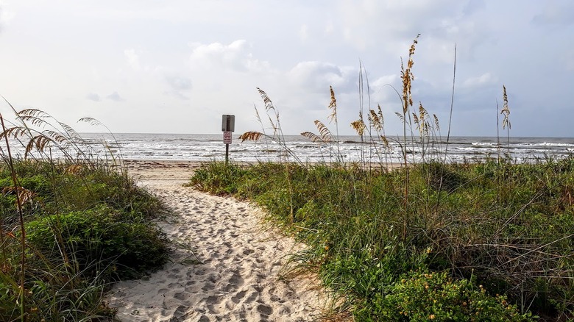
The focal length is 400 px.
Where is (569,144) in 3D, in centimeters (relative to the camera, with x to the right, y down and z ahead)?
(3315, -194, 4738)

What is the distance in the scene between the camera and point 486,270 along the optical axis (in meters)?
3.58

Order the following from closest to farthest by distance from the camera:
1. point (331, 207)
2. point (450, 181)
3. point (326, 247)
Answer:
point (326, 247) → point (331, 207) → point (450, 181)

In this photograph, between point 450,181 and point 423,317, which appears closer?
point 423,317

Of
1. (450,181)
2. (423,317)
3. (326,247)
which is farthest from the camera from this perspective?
(450,181)

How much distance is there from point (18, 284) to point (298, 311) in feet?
7.86

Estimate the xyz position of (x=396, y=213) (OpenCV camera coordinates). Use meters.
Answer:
(1.16, 0.56, 4.28)

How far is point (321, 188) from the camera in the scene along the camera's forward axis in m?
6.39

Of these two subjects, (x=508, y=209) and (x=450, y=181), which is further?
(x=450, y=181)

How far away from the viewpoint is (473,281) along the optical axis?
3.34 meters

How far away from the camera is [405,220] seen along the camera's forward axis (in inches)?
146

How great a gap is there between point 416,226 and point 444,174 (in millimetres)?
4534

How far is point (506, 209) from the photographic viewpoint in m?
4.88

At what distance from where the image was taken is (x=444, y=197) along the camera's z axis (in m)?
4.79

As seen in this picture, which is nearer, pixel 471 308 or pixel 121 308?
pixel 471 308

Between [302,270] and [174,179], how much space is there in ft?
29.2

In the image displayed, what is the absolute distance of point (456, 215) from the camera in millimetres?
4320

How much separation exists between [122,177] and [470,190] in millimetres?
6154

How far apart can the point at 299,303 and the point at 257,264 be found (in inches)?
41.8

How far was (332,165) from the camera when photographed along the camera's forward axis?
8203 millimetres

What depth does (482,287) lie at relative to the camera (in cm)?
319

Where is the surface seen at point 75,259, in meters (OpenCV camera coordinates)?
(-1.90, 0.88, 3.63)

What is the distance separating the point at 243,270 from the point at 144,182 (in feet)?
25.7
